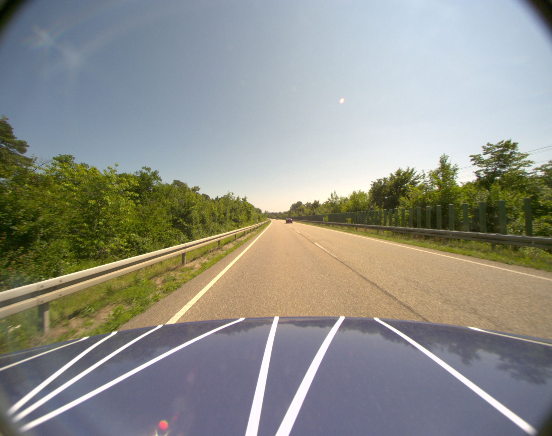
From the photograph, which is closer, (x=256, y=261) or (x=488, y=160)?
(x=256, y=261)

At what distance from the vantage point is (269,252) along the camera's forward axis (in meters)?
9.44

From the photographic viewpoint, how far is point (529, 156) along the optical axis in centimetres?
1334

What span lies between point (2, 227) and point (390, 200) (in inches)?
1151

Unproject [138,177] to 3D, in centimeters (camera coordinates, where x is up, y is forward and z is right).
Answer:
(922, 4153, -2973)

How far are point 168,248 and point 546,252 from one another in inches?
612

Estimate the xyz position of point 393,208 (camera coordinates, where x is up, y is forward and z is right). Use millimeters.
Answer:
(1487, 23721, 14301)

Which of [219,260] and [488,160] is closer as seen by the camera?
[219,260]

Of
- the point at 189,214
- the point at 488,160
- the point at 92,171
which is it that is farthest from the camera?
the point at 488,160

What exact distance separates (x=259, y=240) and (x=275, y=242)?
1.87 m

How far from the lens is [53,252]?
6.94 meters

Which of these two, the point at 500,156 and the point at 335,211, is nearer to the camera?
the point at 500,156

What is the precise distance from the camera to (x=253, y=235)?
63.7 feet

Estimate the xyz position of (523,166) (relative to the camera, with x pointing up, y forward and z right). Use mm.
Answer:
(3882, 14112, 17935)

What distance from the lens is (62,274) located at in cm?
618

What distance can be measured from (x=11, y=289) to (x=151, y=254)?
16.7 feet

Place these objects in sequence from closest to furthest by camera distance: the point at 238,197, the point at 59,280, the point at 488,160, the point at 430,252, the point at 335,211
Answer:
the point at 59,280 < the point at 430,252 < the point at 488,160 < the point at 238,197 < the point at 335,211

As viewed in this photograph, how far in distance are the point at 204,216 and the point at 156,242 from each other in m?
5.54

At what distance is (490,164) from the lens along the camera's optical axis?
15.3m

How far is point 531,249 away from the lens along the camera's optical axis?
228 inches

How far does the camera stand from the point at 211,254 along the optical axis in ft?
32.7

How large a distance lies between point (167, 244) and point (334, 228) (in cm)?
1766

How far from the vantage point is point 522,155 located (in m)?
13.4
